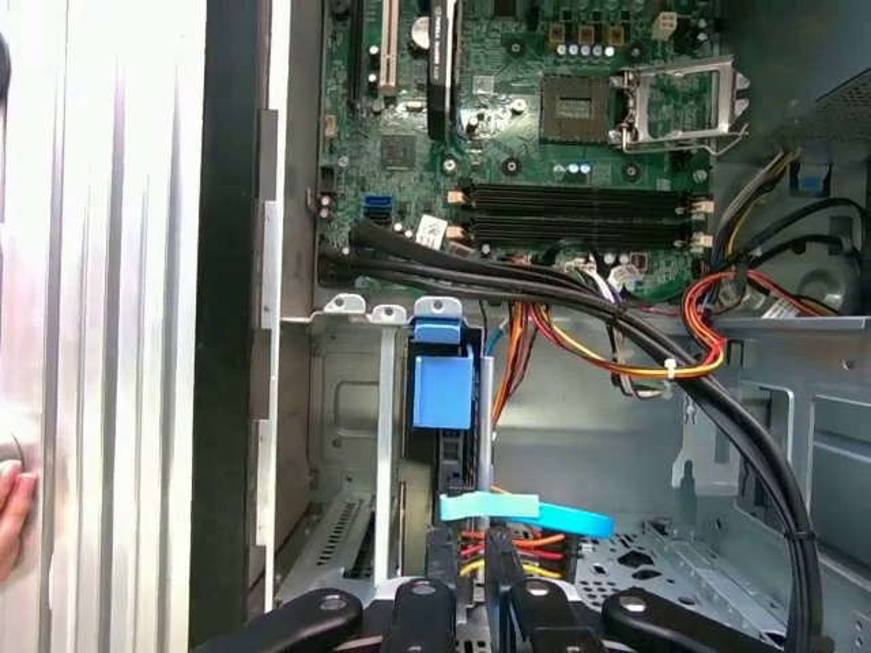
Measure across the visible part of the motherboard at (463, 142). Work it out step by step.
True span ≈ 24.4 cm
Opposite edges: (321, 137), (708, 151)
Span in the image = sqrt((708 - 321)^2 + (151 - 137)^2) = 387 px
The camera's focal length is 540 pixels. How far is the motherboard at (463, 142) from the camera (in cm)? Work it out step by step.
Distance = focal length * true span / span in the image = 540 * 24.4 / 387 = 34.0 cm
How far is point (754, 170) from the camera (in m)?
0.346
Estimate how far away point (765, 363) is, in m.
0.276
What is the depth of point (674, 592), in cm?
26.9
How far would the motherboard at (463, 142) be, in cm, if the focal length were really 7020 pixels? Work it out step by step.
Distance = focal length * true span / span in the image = 7020 * 24.4 / 387 = 442.6 cm
